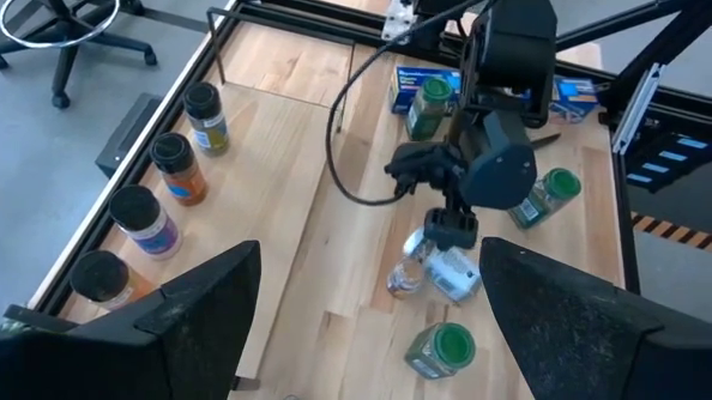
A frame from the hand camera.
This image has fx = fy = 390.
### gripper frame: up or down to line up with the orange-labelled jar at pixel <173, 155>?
You'd move down.

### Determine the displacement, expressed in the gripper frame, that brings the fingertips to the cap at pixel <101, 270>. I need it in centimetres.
You'd move 22.4 centimetres left, 13.8 centimetres down and 21.2 centimetres forward.

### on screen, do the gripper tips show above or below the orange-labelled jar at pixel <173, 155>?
In the picture, the gripper tips are below the orange-labelled jar at pixel <173, 155>.

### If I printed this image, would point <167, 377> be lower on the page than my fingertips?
Yep.

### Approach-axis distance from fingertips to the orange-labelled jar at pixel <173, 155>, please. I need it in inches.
Something like 12.6 inches.

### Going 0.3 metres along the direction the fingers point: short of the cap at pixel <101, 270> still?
nope

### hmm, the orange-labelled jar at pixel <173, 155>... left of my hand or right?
Looks like left.

